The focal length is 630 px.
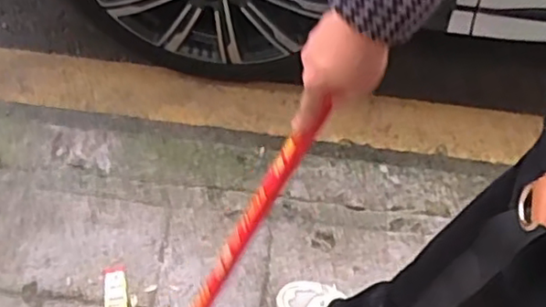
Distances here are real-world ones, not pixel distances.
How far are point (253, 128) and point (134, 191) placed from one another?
1.061ft

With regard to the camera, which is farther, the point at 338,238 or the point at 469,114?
the point at 469,114

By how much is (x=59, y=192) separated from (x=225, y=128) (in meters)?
0.39

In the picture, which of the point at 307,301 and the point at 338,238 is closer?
the point at 307,301

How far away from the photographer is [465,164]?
143.5 centimetres

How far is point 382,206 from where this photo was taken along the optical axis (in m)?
1.27

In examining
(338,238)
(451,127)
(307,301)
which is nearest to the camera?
(307,301)

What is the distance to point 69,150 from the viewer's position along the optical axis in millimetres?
1317

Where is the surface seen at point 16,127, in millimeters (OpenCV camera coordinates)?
(-562, -58, 1372)

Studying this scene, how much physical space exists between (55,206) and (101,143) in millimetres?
160

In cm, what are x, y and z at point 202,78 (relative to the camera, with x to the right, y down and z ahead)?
(-16.8, -18.1, 148.8)

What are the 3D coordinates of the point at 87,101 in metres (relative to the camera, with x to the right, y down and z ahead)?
(-0.435, -0.122, 1.464)

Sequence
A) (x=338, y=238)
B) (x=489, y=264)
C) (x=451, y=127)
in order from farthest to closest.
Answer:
(x=451, y=127) → (x=338, y=238) → (x=489, y=264)

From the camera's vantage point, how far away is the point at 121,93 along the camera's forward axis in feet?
4.85

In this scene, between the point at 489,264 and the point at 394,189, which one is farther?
the point at 394,189

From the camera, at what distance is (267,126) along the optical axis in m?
1.45

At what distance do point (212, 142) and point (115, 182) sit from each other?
221 millimetres

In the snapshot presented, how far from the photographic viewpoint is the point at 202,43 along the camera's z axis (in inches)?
55.31

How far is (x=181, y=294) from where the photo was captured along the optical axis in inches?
46.63

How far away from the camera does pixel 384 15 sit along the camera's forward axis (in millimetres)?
454

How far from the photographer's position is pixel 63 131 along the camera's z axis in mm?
1333

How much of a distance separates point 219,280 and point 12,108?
921 millimetres

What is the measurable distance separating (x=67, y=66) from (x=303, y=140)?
107.6cm
